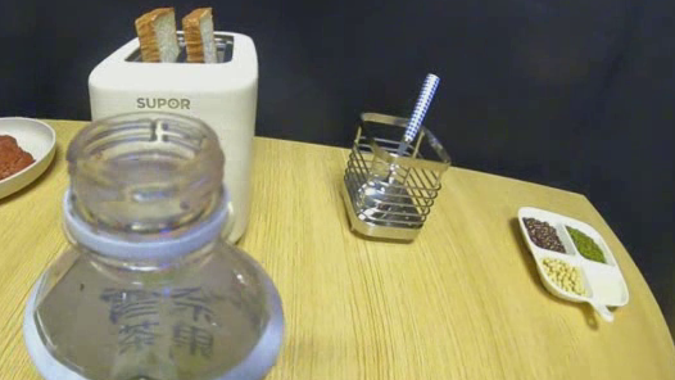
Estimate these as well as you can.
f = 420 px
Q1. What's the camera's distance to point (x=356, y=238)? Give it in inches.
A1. 15.8 inches.

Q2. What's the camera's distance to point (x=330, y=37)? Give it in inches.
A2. 19.7 inches.

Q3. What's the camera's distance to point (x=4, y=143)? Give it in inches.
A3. 15.2 inches.

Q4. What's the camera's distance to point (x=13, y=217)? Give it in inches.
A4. 12.2 inches.

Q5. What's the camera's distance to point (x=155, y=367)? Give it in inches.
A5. 3.1 inches.

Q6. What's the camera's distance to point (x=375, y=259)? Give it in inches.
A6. 14.8 inches.

